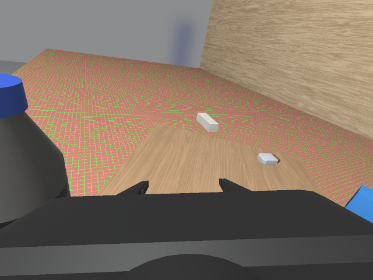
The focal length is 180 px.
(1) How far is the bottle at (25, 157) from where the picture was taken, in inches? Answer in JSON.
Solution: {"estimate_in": 3.6}
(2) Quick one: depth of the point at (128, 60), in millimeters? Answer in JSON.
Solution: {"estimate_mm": 1239}
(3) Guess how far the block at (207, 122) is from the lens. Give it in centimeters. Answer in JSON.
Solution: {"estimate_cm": 45.6}
